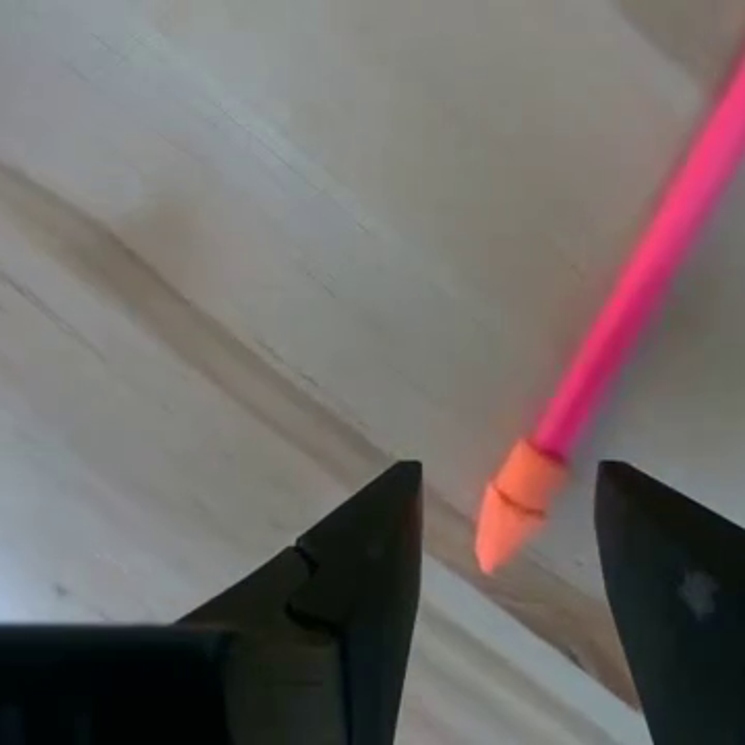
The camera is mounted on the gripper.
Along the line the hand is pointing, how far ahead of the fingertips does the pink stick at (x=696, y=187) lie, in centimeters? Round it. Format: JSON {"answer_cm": 2}
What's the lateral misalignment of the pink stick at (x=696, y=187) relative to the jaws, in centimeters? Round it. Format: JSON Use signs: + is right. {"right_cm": 3}
